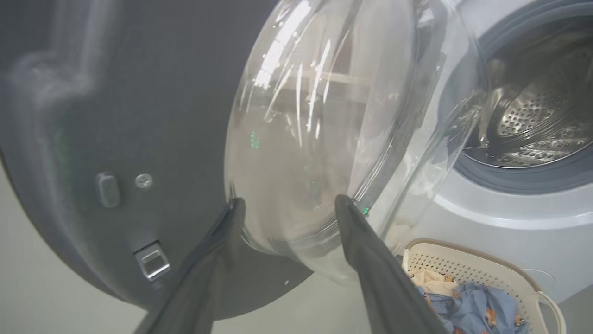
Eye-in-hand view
Between the spot at pixel (511, 64) and the spot at pixel (516, 17), the one lying at greater depth is the spot at pixel (511, 64).
Seen from the camera, the spot at pixel (532, 52) lies at a depth of 54cm.
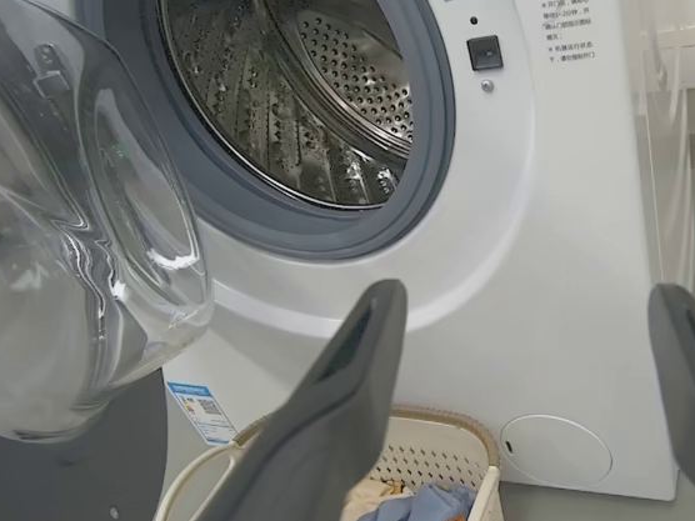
Between the spot at pixel (508, 517) and the spot at pixel (549, 396), the one lying at greater depth is the spot at pixel (508, 517).
Seen from the camera, the spot at pixel (423, 354) lies at a depth of 56cm.
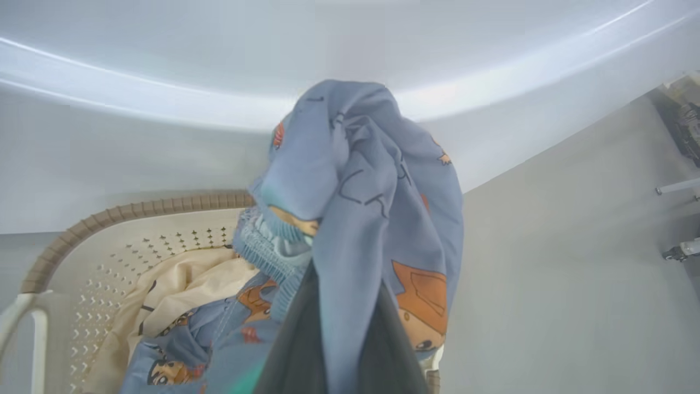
Between the spot at pixel (140, 211) and the spot at pixel (169, 129), the one lying at greater depth is the spot at pixel (140, 211).
Seen from the camera, the spot at pixel (464, 330) lies at a depth of 43cm.
